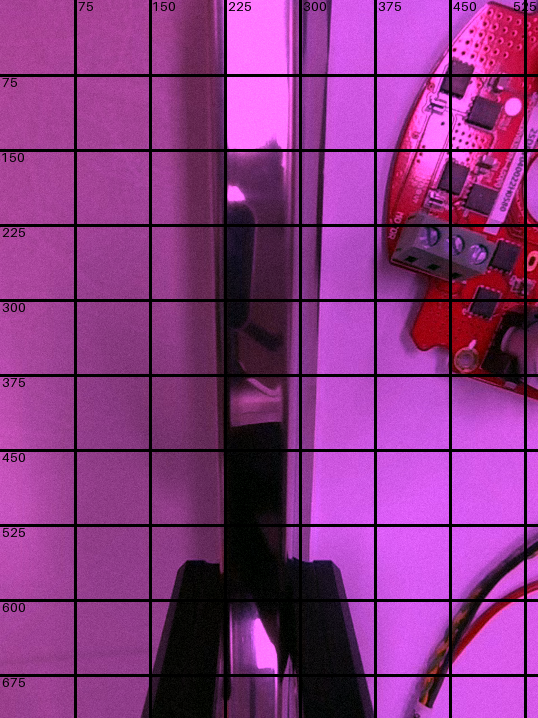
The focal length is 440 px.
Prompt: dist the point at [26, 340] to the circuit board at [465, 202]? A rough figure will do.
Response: About 108 mm

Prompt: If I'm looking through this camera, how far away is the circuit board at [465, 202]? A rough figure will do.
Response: About 105 mm

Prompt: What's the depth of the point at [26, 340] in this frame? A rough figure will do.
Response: About 102 mm

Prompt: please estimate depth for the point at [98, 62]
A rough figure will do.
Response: About 89 mm

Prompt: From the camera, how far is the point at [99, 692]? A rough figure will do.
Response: About 132 mm

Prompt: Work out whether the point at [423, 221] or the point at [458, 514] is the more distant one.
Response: The point at [458, 514]

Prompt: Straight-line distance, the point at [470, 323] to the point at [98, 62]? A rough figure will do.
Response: About 104 mm

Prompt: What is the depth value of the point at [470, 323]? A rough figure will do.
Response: About 113 mm

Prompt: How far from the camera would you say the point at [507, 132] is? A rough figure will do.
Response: About 101 mm

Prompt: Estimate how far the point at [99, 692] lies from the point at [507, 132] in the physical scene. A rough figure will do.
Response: About 189 mm

